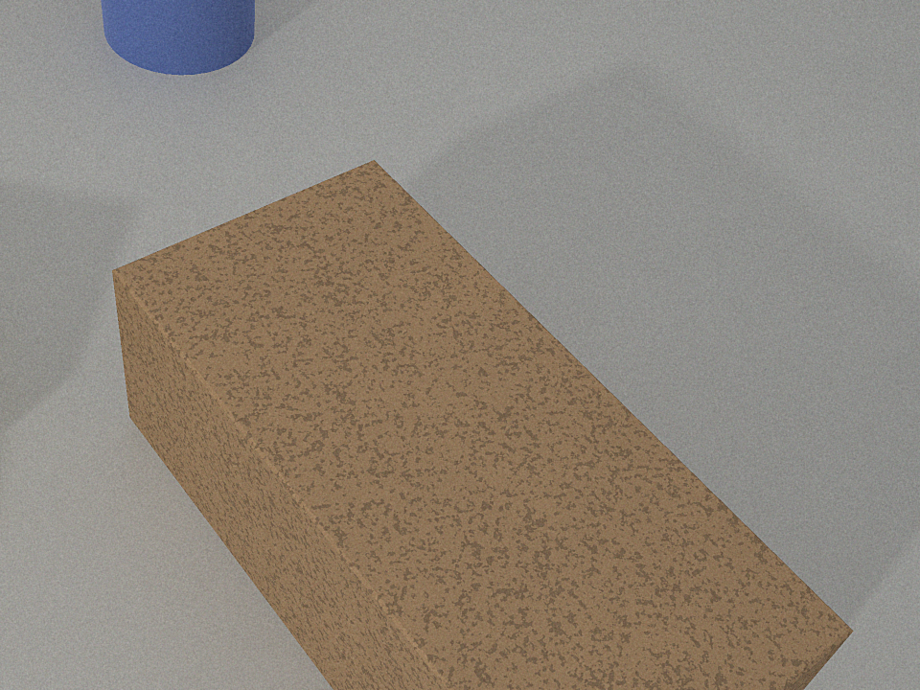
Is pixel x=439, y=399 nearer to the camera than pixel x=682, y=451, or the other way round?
pixel x=439, y=399
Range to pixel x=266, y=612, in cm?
32.9 cm
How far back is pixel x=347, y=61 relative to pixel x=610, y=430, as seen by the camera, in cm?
18.8 cm
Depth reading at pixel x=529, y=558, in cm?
27.5 cm
